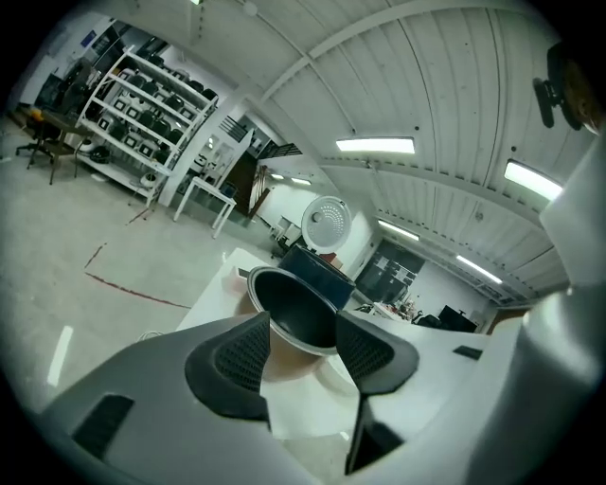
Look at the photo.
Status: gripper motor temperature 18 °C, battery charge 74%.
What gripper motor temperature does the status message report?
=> The reported gripper motor temperature is 18 °C.
How far does the camera sit from the pot at (297, 308), in m? No need to be exact. Leave out the unit.
=> 0.3
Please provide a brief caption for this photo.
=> Gripper holding a pot in a workshop
The spot at (302, 111) is how far from the camera, in m? No need to be exact. Leave out the unit.
=> 2.1
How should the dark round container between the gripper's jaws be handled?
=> Grip its rim firmly but gently, and keep it level while moving it.
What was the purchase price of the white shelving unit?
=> The photo does not indicate its price.
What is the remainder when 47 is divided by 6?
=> The remainder is 5, since 6 times 7 equals 42.
Tell me how far it is between the spot at (302, 111) and the spot at (293, 311). Report lengths in m. No need to be exact. Leave out the unit.
=> 3.2
